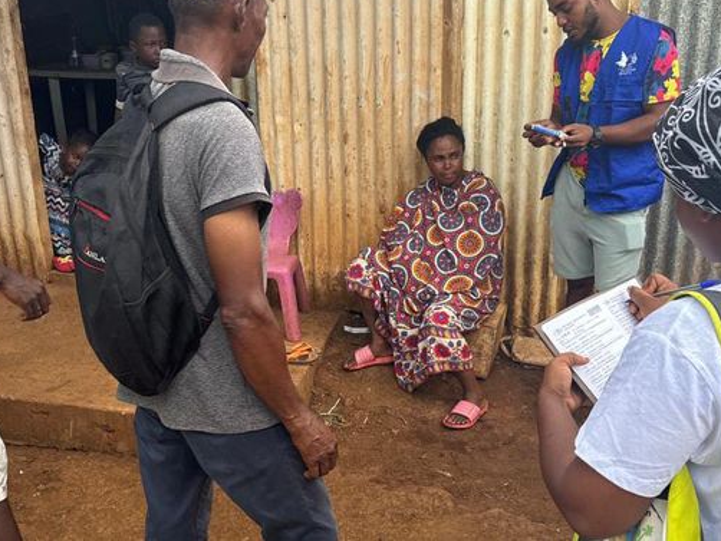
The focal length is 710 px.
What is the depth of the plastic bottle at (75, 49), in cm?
640.8
